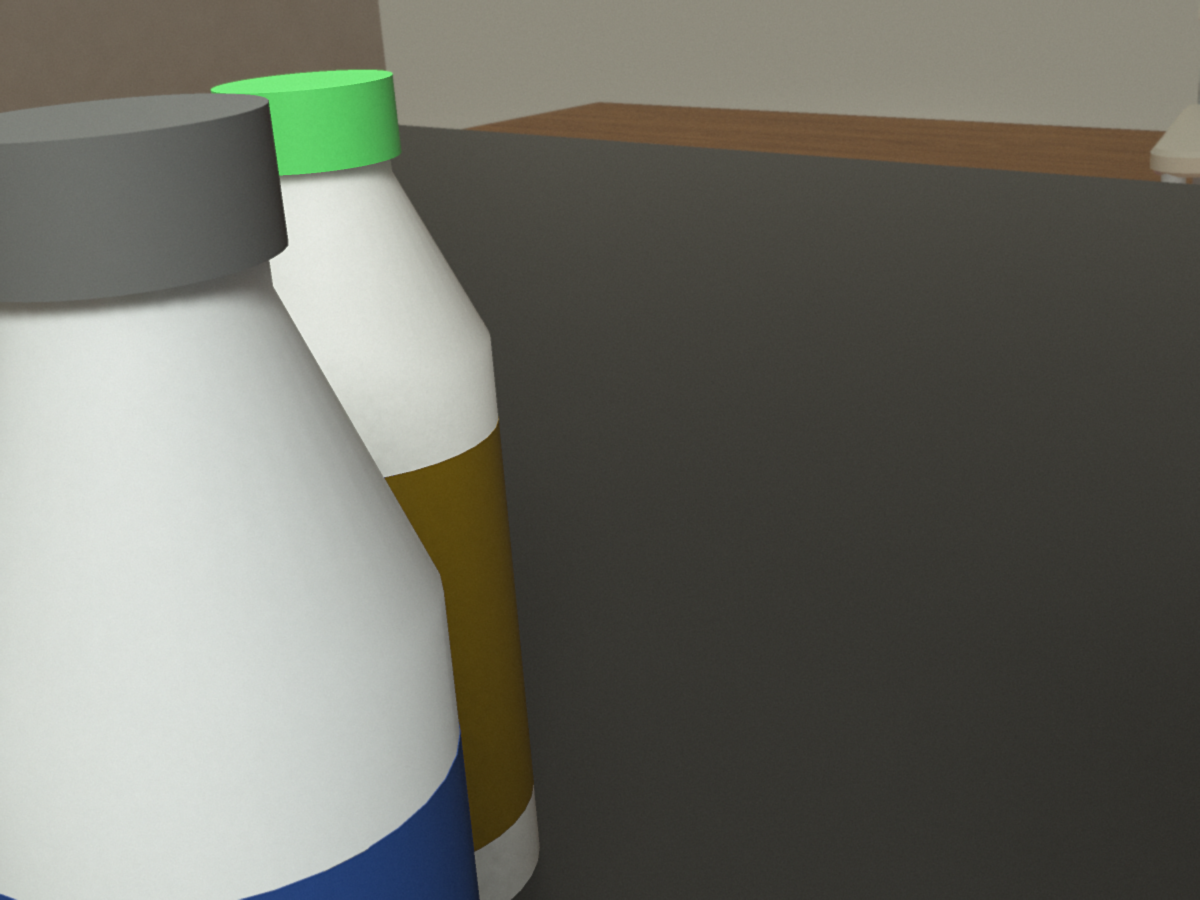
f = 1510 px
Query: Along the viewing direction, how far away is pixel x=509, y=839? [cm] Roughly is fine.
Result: Approximately 29 centimeters
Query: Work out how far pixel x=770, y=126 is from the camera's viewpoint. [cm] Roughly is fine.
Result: Approximately 531 centimeters
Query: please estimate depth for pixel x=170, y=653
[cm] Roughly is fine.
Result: Approximately 13 centimeters
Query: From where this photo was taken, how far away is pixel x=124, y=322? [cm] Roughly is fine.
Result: Approximately 13 centimeters
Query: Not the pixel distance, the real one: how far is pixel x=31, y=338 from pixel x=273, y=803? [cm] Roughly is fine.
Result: Approximately 5 centimeters
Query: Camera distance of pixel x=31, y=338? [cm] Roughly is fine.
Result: Approximately 13 centimeters
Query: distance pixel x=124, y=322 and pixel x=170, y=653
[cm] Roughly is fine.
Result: Approximately 3 centimeters
